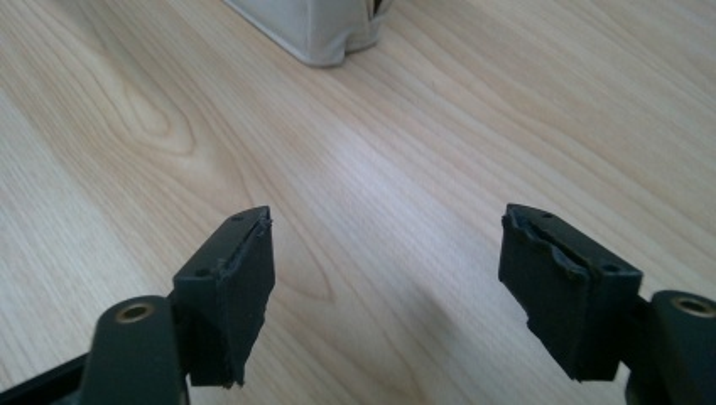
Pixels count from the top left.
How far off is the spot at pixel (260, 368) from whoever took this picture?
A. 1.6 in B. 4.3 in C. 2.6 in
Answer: B
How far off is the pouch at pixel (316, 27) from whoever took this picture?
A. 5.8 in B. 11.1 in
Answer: A
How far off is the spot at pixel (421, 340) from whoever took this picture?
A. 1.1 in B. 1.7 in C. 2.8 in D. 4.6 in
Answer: D
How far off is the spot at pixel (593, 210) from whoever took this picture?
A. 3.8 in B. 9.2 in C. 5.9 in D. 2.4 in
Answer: C
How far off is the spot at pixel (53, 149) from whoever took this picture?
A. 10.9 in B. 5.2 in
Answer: B
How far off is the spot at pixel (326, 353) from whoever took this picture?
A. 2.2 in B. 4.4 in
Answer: B
